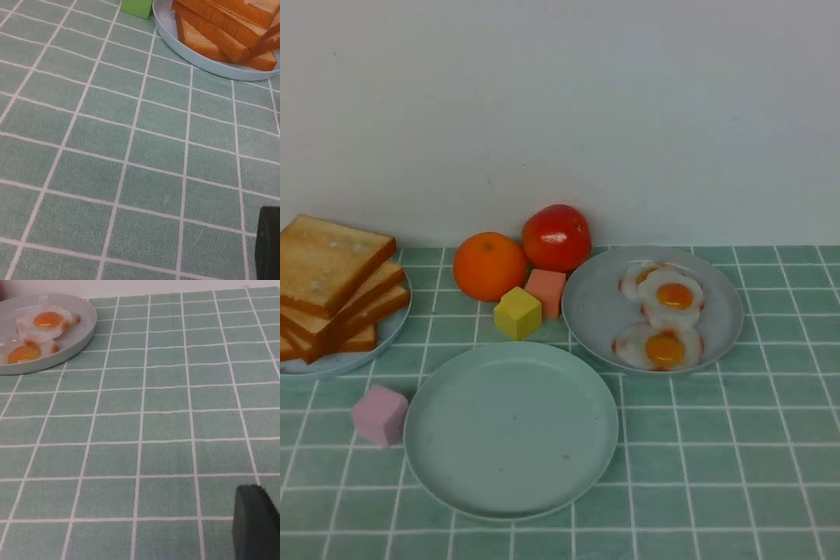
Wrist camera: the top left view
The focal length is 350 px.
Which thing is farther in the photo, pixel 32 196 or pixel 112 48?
pixel 112 48

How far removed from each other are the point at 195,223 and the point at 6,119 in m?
0.166

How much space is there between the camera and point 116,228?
0.790ft

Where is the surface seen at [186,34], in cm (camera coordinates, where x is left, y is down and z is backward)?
(-5.3, -11.9, -39.3)

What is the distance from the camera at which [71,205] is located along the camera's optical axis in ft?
0.807

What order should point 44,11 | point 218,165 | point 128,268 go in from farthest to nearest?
1. point 44,11
2. point 218,165
3. point 128,268

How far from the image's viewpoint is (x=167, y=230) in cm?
24.8

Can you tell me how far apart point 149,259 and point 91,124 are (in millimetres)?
128

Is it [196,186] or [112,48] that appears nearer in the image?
[196,186]

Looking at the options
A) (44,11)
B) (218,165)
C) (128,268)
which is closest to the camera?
(128,268)

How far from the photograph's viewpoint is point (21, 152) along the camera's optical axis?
0.269 metres

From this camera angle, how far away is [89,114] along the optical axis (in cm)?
31.2

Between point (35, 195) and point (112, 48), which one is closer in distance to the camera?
point (35, 195)

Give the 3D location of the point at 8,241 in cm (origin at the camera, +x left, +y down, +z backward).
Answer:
(7.7, 6.1, -21.9)

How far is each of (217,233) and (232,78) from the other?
20.0cm

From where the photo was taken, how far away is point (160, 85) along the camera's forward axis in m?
0.362

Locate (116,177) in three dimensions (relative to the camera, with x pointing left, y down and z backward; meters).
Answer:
(0.018, 0.029, -0.271)

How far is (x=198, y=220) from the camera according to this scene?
0.850ft

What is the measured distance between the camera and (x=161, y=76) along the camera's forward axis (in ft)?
1.221

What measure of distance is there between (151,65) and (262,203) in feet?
0.615

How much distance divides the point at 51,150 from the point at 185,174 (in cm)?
10.6

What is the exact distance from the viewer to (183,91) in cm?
36.3

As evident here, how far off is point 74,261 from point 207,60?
24.9cm
